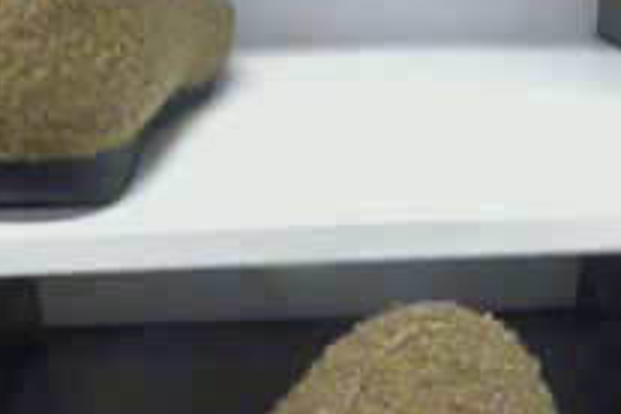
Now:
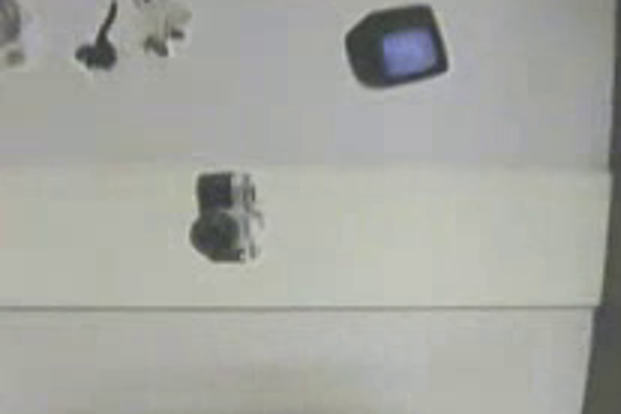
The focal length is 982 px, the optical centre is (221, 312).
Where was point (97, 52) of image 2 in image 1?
out of view
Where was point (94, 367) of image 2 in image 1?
out of view
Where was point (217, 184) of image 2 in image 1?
out of view
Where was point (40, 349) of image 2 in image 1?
out of view
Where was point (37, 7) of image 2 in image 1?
out of view
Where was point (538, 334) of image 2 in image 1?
out of view
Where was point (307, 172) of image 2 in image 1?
out of view
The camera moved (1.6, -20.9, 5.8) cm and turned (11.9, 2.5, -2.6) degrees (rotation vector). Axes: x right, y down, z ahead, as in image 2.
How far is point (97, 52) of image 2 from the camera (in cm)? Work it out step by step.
Match in image 1: out of view, so can't triangulate
Depth: about 43.5 cm
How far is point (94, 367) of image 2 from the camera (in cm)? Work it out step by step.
Match in image 1: out of view, so can't triangulate
Depth: about 47.0 cm
